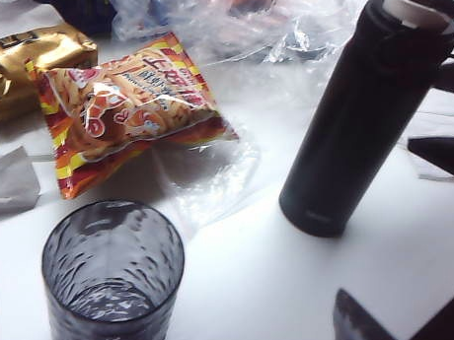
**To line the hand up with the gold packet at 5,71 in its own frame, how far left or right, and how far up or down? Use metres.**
Move 0.168 m left and 0.072 m down.

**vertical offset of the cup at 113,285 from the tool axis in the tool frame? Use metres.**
It's 0.174 m down.

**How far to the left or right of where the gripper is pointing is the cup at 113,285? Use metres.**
0.053 m left, approximately.

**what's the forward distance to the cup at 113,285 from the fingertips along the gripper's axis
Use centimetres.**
Roughly 16.0 cm ahead of the tips.

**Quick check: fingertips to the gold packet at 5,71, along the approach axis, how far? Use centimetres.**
About 31.2 cm along the axis.

